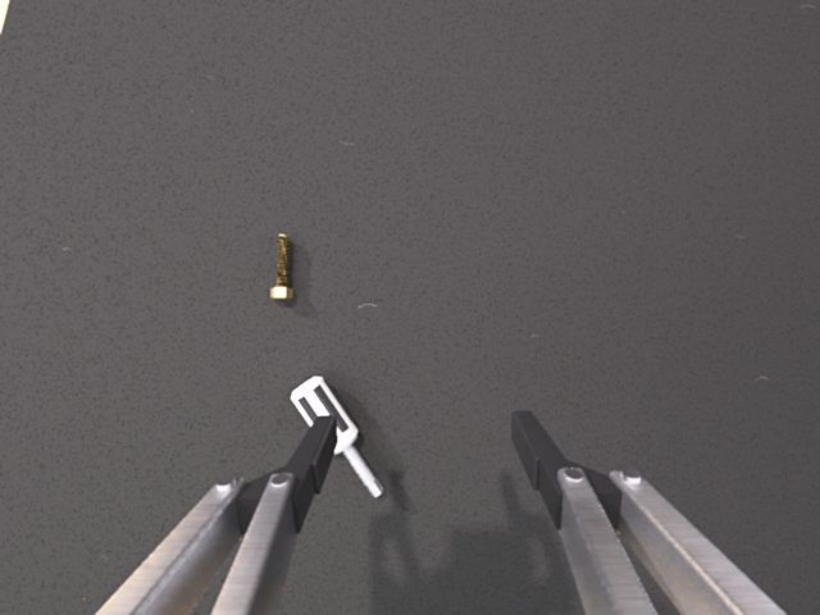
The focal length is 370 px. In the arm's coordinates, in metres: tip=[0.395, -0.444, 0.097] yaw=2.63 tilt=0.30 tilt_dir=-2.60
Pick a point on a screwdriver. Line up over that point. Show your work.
Screwdriver: at (328, 404)
Going straight down, the gripper lands at: (394, 376)
Offset right in the picture ~ -0.045 m
Offset up in the picture ~ -0.012 m
Picture right, in the arm's axes = (cos(yaw), sin(yaw)) = (cos(2.63), sin(2.63)) = (-0.872, 0.490)
Picture up, in the arm's axes = (-sin(yaw), cos(yaw)) = (-0.490, -0.872)
Move = offset right * picture right + offset up * picture up = -0.045 * (-0.872, 0.490) + (-0.012) * (-0.490, -0.872) = (0.045, -0.012) m
Target = tip + move = (0.395, -0.444) + (0.045, -0.012) = (0.440, -0.456) m
Distance to move = sqrt(0.045**2 + (-0.012)**2) = 0.047 m
Already lined up (within 0.02 m)? 0.047 >= 0.02, so no
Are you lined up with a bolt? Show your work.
Bolt: at (282, 270)
Going straight down, the gripper lands at: (394, 376)
Offset right in the picture ~ -0.076 m
Offset up in the picture ~ 0.076 m
Picture right, in the arm's axes = (cos(yaw), sin(yaw)) = (cos(2.63), sin(2.63)) = (-0.872, 0.490)
Picture up, in the arm's axes = (-sin(yaw), cos(yaw)) = (-0.490, -0.872)
Move = offset right * picture right + offset up * picture up = -0.076 * (-0.872, 0.490) + 0.076 * (-0.490, -0.872) = (0.029, -0.104) m
Target = tip + move = (0.395, -0.444) + (0.029, -0.104) = (0.424, -0.548) m
Distance to move = sqrt(0.029**2 + (-0.104)**2) = 0.108 m
Lined up (within 0.02 m)? 0.108 >= 0.02, so no
